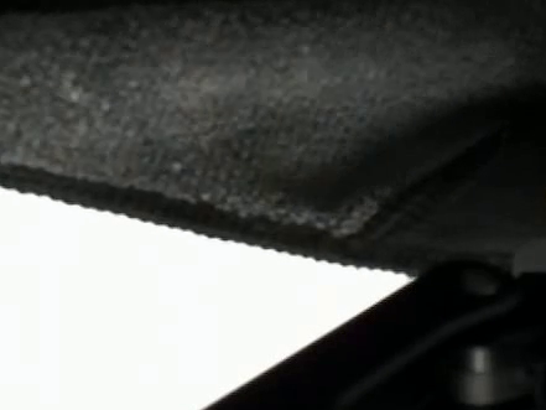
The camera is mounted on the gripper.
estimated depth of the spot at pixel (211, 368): 37 cm
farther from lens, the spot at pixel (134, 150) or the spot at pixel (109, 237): The spot at pixel (109, 237)
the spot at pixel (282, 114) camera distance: 18 cm
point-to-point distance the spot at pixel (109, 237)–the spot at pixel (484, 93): 16 cm
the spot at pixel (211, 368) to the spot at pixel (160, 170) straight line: 20 cm
